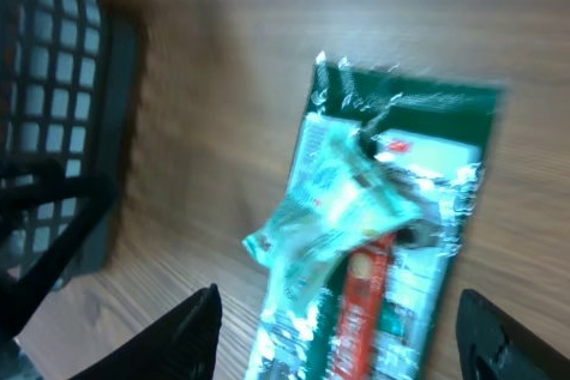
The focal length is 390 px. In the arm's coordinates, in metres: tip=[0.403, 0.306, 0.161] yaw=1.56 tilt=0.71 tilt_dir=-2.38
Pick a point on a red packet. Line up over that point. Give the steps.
Red packet: at (370, 257)
Going straight down, the gripper lands at: (479, 235)
Error right in the picture: about -0.066 m
Error up in the picture: about -0.017 m
Picture right, in the arm's axes = (cos(yaw), sin(yaw)) = (cos(1.56), sin(1.56)) = (0.011, 1.000)
Picture up, in the arm's axes = (-sin(yaw), cos(yaw)) = (-1.000, 0.011)
Move = error right * picture right + error up * picture up = -0.066 * (0.011, 1.000) + (-0.017) * (-1.000, 0.011) = (0.016, -0.066) m
New position = tip + move = (0.403, 0.306) + (0.016, -0.066) = (0.419, 0.240) m
Distance to move = sqrt(0.016^2 + (-0.066)^2) = 0.068 m
Lined up before the move (within 0.02 m)? 0.068 >= 0.02, so no
